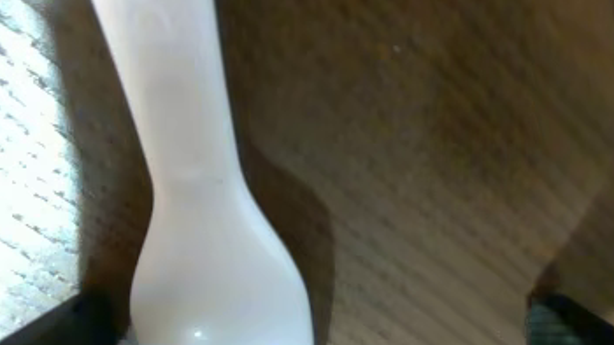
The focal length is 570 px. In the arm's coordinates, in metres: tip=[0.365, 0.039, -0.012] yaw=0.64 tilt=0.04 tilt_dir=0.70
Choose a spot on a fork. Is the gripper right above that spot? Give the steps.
Fork: pixel (220, 291)
Going straight down, the gripper lands at: (305, 324)
Gap right in the image ≈ -0.012 m
Gap up in the image ≈ 0.015 m
Image right, in the arm's axes = (cos(yaw), sin(yaw)) = (cos(0.64), sin(0.64)) = (0.802, 0.597)
Image up, in the arm's axes = (-sin(yaw), cos(yaw)) = (-0.597, 0.802)
Move = gap right × image right + gap up × image up = -0.012 × (0.802, 0.597) + 0.015 × (-0.597, 0.802) = (-0.019, 0.005) m
Target = tip + move = (0.365, 0.039) + (-0.019, 0.005) = (0.346, 0.044) m
Distance to move = √((-0.019)² + 0.005²) = 0.01965 m
Lined up (within 0.02 m)? 0.01965 < 0.02, so yes
